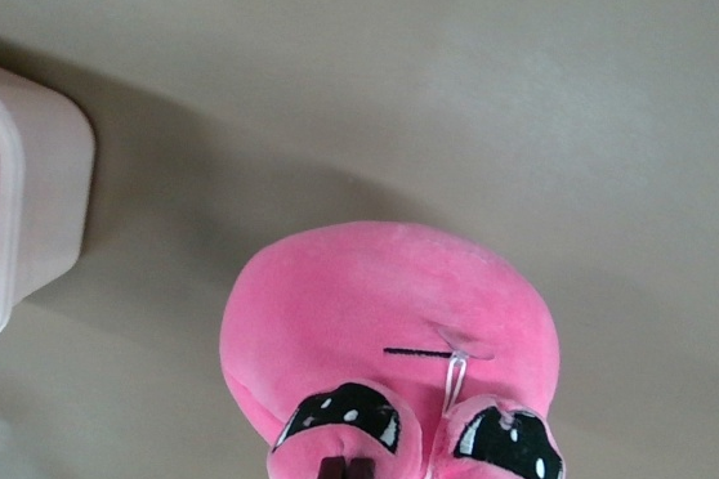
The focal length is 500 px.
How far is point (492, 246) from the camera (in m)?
0.491
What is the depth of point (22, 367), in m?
0.613
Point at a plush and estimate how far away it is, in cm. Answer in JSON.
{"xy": [391, 343], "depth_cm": 20.6}
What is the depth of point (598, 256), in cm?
48.3
